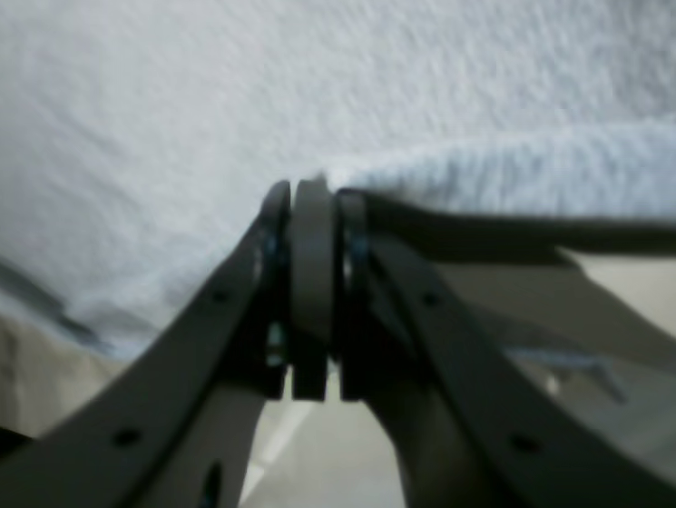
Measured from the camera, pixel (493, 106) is 18.9 cm away.
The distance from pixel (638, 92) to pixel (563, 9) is 3.7 cm.
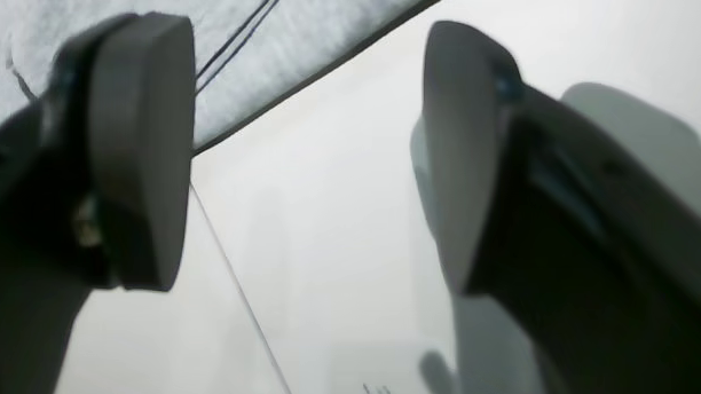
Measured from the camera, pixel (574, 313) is 7.9 cm away.
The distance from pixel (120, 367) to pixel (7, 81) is 13.7 cm.
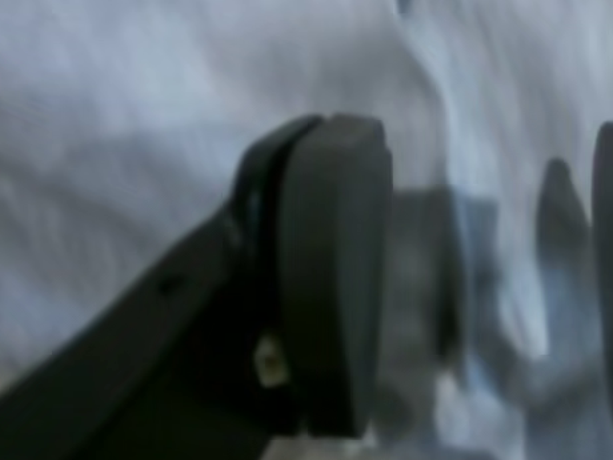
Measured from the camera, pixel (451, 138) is 14.8 cm away.
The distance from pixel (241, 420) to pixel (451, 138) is 7.9 cm.
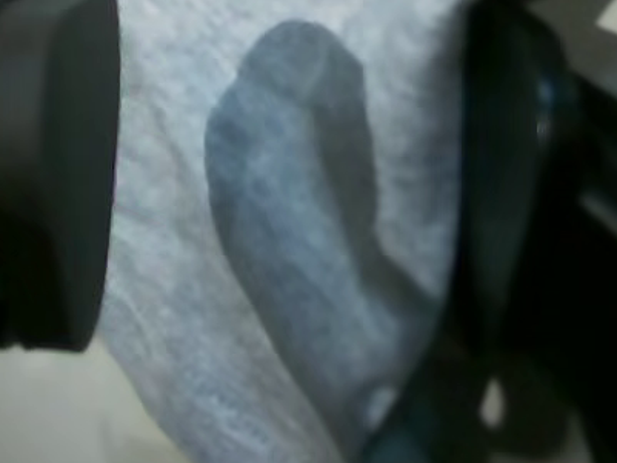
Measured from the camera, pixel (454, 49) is 10.1 cm away.
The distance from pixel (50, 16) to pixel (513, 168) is 5.0 cm.
